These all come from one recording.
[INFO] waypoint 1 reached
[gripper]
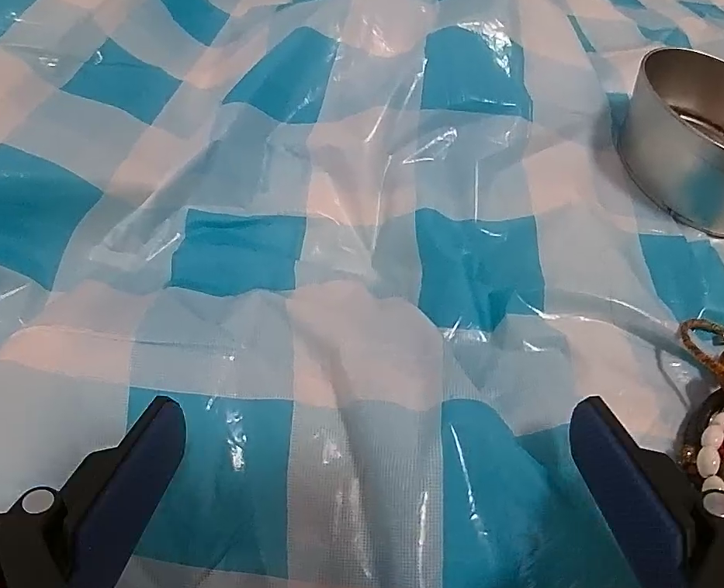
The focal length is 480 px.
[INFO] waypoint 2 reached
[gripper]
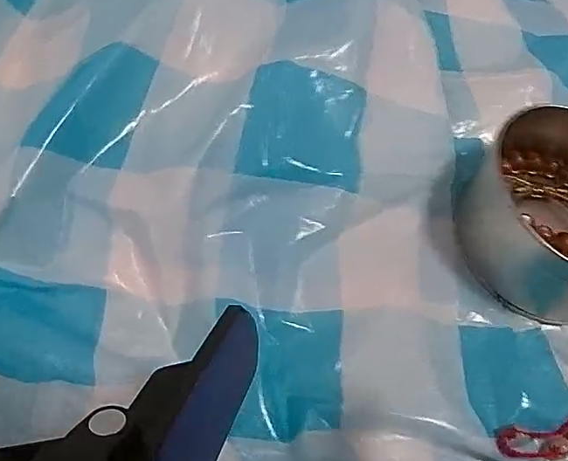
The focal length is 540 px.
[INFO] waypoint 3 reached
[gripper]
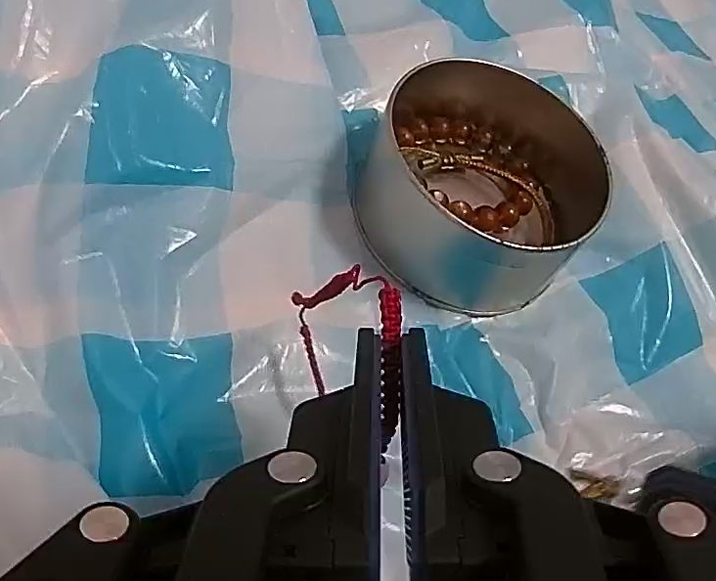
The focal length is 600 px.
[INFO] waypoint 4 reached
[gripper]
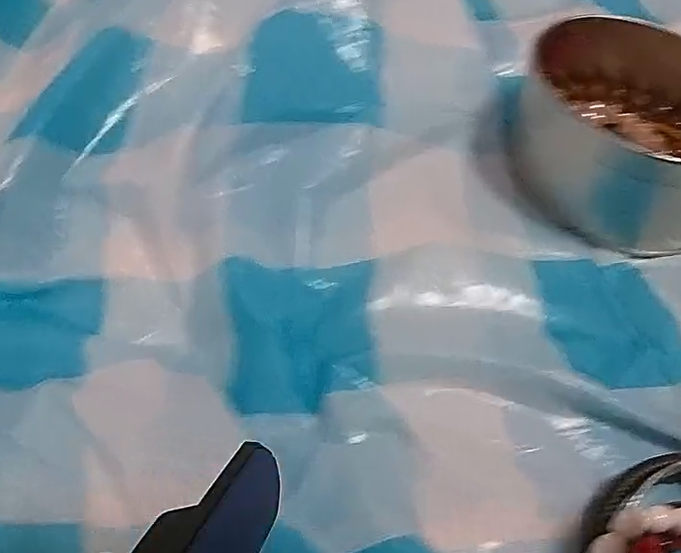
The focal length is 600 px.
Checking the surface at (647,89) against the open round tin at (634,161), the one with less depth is the open round tin at (634,161).
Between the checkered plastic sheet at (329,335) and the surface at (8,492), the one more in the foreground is the surface at (8,492).
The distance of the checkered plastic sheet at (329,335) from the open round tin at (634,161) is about 111 millimetres.
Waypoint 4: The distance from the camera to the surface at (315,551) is 125 millimetres.
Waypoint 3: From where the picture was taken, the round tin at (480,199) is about 263 millimetres away.
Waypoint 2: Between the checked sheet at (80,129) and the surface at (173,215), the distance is 55 millimetres.
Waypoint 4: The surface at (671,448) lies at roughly 153 millimetres from the camera.
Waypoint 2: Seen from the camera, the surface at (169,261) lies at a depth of 219 millimetres.
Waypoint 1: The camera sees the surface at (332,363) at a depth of 146 millimetres.
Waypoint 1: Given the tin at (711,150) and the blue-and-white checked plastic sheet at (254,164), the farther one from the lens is the blue-and-white checked plastic sheet.
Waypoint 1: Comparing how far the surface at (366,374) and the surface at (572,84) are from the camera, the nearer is the surface at (366,374).
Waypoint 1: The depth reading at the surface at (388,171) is 206 millimetres.
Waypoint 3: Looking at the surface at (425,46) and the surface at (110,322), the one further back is the surface at (425,46).
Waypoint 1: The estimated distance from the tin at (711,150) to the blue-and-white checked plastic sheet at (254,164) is 206 millimetres.
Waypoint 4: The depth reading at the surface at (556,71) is 230 millimetres.
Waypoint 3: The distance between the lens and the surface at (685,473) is 164 millimetres.
